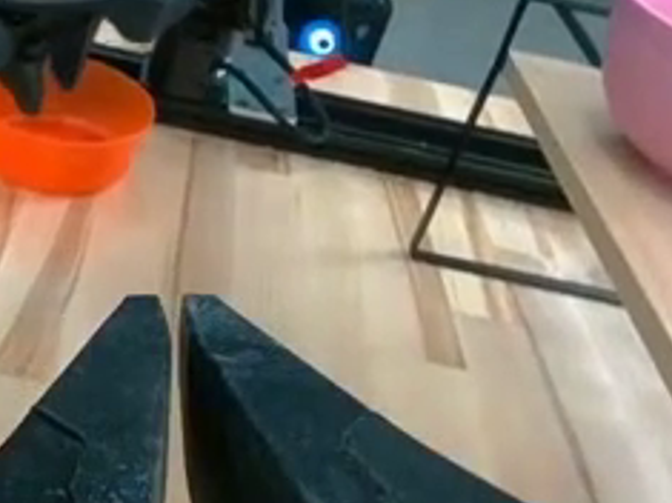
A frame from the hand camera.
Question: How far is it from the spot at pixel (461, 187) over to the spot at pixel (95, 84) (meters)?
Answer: 0.280 m.

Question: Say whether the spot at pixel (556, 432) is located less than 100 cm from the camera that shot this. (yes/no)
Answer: Yes.

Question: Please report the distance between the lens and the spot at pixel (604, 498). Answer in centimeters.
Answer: 49.9 cm.

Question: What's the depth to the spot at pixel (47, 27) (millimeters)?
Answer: 412 mm.

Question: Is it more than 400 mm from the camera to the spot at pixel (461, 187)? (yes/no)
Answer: Yes.

